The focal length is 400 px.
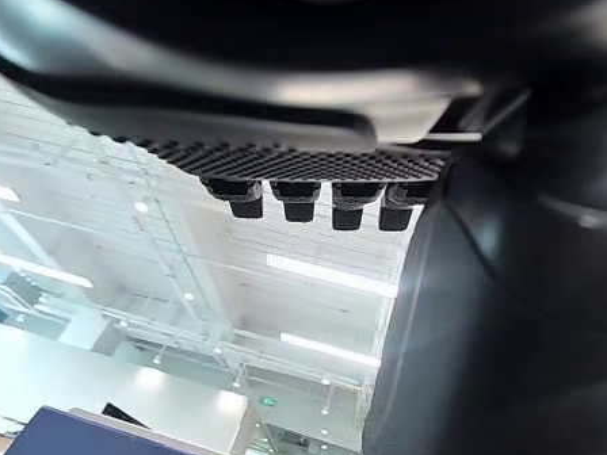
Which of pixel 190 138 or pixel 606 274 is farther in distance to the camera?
pixel 190 138

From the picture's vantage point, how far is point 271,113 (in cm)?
5.2

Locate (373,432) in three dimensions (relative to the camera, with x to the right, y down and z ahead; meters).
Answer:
(0.012, 0.034, 0.064)

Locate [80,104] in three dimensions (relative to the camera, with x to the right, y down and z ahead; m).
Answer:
(-0.027, -0.015, 0.052)

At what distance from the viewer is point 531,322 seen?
0.039m

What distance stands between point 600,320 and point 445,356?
16 millimetres

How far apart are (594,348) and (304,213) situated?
13.1 centimetres

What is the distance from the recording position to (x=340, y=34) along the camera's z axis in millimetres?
42

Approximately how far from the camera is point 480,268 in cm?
4.3

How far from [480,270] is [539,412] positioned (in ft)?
0.052

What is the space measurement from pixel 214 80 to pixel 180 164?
3.2cm

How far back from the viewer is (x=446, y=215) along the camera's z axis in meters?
0.054

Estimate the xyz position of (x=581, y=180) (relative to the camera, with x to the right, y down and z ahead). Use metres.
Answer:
(0.029, -0.005, 0.041)

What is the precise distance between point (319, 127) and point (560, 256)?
32 millimetres

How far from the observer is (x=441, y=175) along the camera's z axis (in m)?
0.064

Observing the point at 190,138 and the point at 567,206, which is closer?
the point at 567,206

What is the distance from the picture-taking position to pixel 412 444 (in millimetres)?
49

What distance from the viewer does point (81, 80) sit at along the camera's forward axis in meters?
0.050

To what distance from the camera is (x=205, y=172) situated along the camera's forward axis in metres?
0.082

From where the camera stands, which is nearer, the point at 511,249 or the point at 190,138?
the point at 511,249
